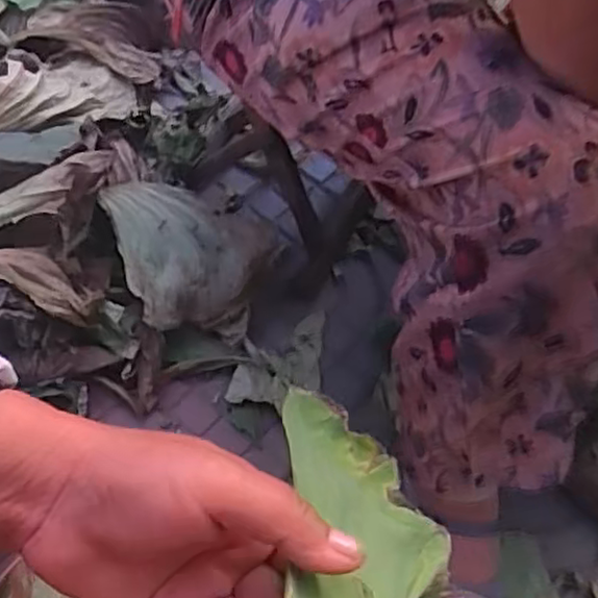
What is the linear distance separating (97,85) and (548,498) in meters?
0.815

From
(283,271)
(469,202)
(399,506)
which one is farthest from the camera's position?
(283,271)

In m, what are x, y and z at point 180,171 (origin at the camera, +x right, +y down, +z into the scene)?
(-0.166, -0.170, 0.956)

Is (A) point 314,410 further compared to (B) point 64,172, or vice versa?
(B) point 64,172

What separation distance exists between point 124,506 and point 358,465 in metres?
0.172

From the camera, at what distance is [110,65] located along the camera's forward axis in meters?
1.054

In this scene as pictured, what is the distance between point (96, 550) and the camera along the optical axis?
0.830 ft

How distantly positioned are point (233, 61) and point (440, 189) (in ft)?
0.737

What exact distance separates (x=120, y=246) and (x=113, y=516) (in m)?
0.599

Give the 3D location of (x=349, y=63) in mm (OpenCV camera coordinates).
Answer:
(30, -174, 572)

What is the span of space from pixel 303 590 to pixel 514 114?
14.49 inches

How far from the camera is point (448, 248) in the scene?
55.3cm

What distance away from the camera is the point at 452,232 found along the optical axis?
54.8 centimetres

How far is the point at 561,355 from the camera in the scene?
1.955 feet

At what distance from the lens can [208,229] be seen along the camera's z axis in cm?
89.0

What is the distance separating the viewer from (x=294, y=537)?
25.1 centimetres

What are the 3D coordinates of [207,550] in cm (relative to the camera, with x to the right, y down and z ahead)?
(-3.8, 10.5, 27.8)

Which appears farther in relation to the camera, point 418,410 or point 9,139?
point 9,139

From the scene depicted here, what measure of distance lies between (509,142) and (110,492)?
0.377 meters

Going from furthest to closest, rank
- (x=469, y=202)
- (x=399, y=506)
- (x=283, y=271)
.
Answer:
(x=283, y=271)
(x=469, y=202)
(x=399, y=506)

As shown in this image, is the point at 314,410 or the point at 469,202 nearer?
the point at 314,410

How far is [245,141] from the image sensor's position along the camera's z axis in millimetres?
923

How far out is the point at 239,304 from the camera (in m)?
0.876
